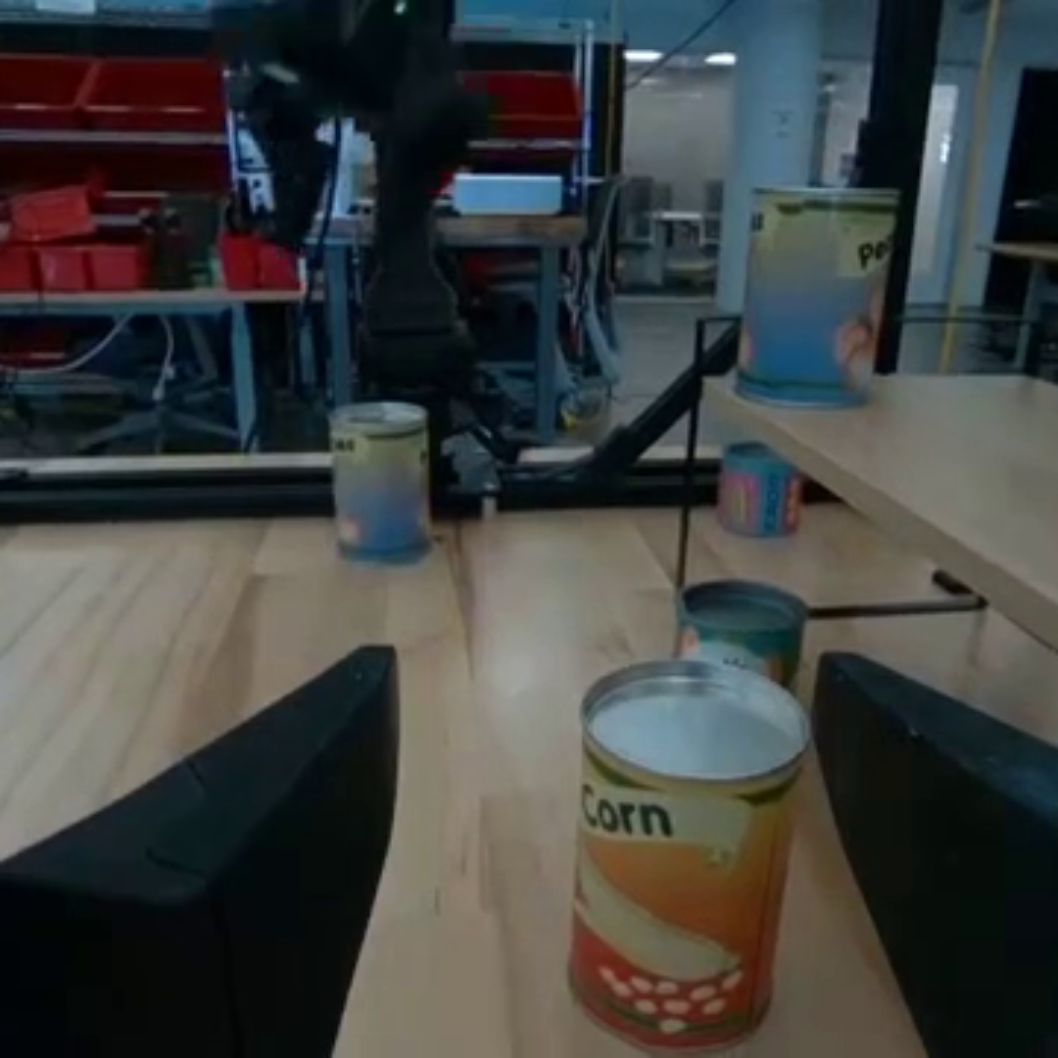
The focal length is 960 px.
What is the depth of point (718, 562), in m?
0.667
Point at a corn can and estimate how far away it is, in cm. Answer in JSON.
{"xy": [683, 856], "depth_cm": 26.8}
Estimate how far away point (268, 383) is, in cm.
340.4
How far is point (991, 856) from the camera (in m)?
0.074
